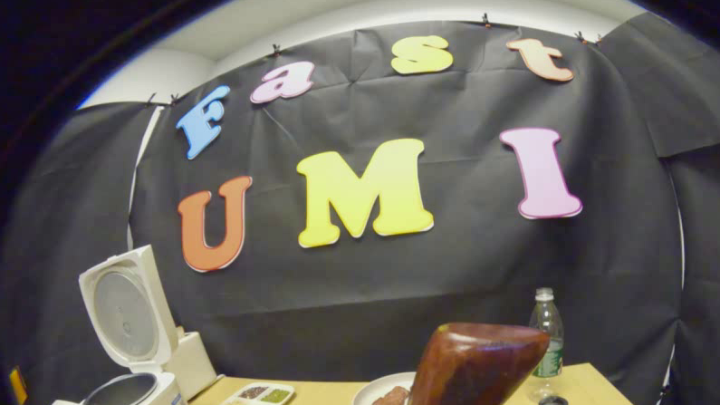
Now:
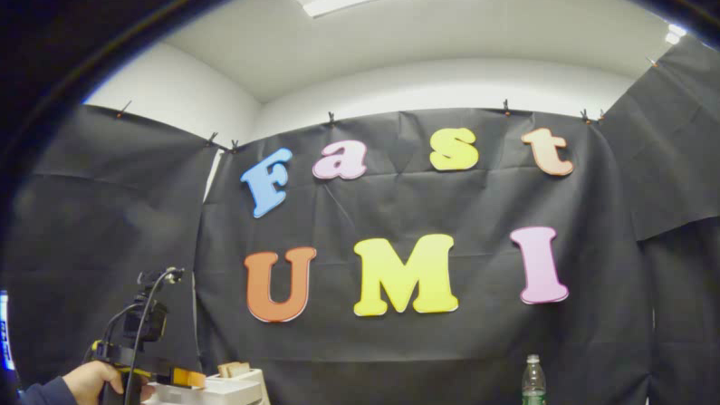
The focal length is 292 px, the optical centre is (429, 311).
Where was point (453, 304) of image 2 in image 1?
[426, 222]
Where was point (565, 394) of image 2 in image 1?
[581, 341]
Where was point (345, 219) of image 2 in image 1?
[286, 138]
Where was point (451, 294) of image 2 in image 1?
[423, 209]
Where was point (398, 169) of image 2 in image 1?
[352, 79]
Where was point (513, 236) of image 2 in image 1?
[503, 137]
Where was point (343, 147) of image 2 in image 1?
[287, 69]
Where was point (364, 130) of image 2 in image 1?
[313, 51]
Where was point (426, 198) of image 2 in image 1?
[387, 103]
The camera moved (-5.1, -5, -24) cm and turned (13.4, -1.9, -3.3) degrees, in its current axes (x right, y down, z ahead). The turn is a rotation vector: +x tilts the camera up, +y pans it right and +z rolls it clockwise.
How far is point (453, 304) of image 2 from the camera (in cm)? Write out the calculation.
Match in image 1: (426, 222)
Lens distortion: too large to triangulate
Depth ≈ 97.1 cm
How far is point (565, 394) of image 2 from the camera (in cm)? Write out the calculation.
Match in image 1: (581, 341)
Lens distortion: too large to triangulate
Depth ≈ 91.3 cm
